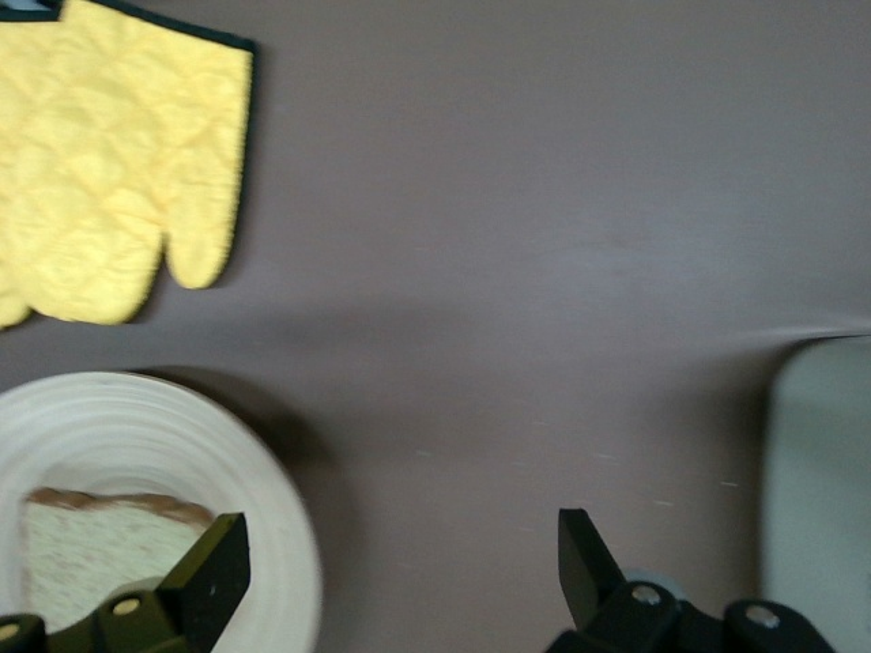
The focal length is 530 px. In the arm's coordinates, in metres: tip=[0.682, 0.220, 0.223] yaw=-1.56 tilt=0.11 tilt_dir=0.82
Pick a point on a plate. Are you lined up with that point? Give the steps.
Plate: at (89, 431)
Where the gripper would land: (445, 396)
Offset right in the picture ≈ -0.254 m
Offset up in the picture ≈ -0.020 m
Picture right, in the arm's axes = (cos(yaw), sin(yaw)) = (cos(-1.56), sin(-1.56)) = (0.011, -1.000)
Picture up, in the arm's axes = (-sin(yaw), cos(yaw)) = (1.000, 0.011)
Move = offset right × picture right + offset up × picture up = -0.254 × (0.011, -1.000) + (-0.020) × (1.000, 0.011) = (-0.023, 0.254) m
Goal = tip + move = (0.682, 0.220) + (-0.023, 0.254) = (0.659, 0.474) m
Length of the move = √((-0.023)² + 0.254²) = 0.255 m
Lined up (within 0.02 m)? 0.255 ≥ 0.02, so no
